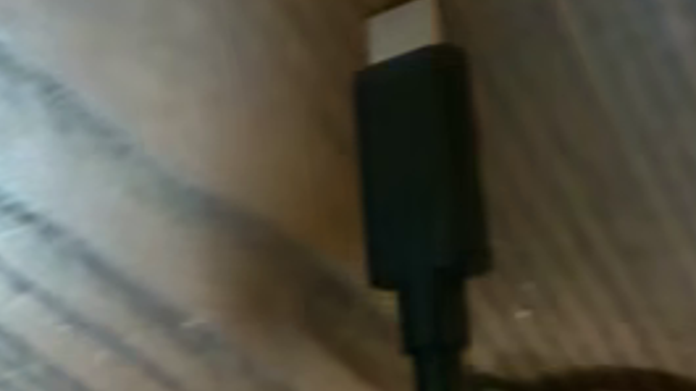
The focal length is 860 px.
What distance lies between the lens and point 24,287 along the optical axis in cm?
10.6

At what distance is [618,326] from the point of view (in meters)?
0.12

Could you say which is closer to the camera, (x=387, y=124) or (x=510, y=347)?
(x=387, y=124)

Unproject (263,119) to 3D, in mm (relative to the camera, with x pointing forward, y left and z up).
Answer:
(98, 10, 9)

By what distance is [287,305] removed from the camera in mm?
111

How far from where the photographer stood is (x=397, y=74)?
0.301ft

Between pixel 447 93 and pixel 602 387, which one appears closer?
pixel 447 93

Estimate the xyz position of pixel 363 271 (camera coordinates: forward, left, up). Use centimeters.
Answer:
(10.9, -0.2, -1.0)

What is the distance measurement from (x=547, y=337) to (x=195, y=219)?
0.05m

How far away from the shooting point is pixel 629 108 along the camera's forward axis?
0.10 m

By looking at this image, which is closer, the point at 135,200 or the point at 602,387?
the point at 135,200

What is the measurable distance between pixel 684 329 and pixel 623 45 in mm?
41

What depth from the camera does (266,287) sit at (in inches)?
4.29

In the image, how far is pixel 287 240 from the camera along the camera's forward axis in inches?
4.17

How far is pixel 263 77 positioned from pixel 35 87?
26 mm

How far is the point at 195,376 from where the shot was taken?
0.377 ft

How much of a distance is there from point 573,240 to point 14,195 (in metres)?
0.07

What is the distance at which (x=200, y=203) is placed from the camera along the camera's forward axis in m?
0.10

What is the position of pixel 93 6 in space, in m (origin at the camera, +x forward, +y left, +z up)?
(0.090, 0.027, 0.020)
